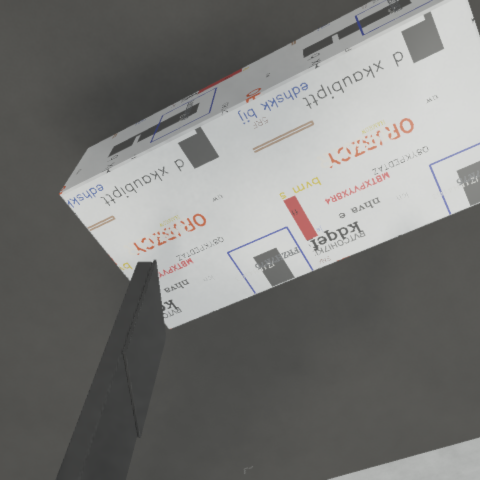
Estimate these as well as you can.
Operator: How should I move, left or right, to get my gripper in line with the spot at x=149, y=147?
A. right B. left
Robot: B. left
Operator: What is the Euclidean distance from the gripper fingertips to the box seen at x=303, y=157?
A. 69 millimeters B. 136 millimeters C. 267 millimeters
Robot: A. 69 millimeters
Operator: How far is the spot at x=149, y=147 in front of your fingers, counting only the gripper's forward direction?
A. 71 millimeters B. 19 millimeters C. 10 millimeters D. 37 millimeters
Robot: A. 71 millimeters
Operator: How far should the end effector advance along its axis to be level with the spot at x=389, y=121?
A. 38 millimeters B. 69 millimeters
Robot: B. 69 millimeters
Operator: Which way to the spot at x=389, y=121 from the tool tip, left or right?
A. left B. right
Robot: B. right
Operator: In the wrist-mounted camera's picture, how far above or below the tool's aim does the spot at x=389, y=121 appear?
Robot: 18 millimeters up
